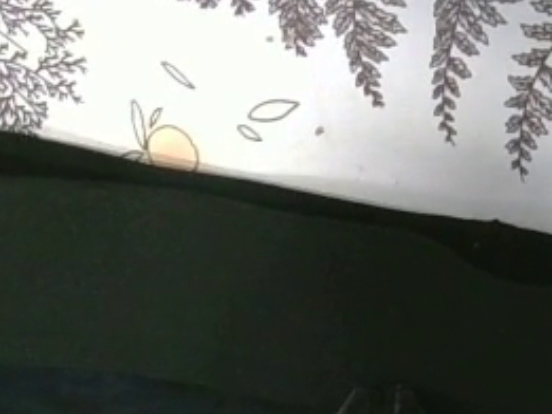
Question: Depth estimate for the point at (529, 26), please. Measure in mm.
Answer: I'd say 121 mm.

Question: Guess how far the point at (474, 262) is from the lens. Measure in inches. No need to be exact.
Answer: It's 5 in away.

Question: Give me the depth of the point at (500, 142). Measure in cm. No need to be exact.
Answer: Roughly 13 cm from the viewpoint.

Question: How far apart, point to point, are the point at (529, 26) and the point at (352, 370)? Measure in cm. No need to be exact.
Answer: They're about 7 cm apart.

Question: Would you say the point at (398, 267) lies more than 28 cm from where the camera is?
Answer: No

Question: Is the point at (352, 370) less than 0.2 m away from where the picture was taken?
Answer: Yes

